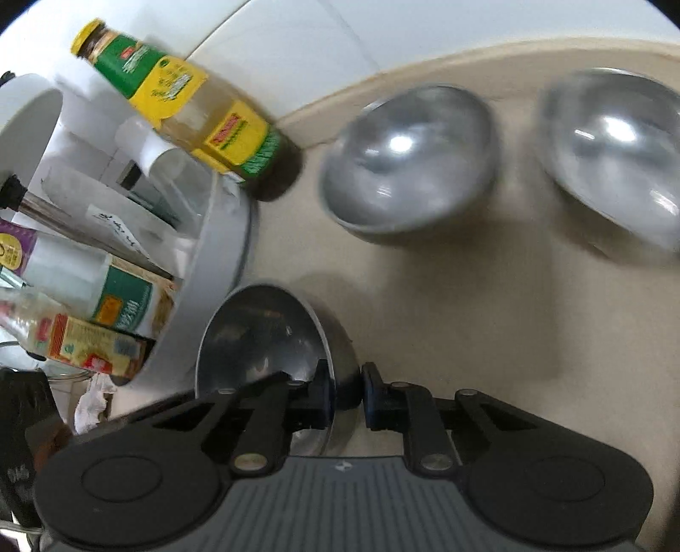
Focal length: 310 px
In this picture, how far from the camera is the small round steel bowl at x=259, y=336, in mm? around 189mm
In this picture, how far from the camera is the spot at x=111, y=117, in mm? around 310mm
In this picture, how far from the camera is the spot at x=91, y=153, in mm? around 377mm
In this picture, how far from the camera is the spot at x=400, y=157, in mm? around 186mm
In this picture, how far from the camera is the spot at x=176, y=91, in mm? around 195mm
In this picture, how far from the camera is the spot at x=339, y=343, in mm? around 129mm
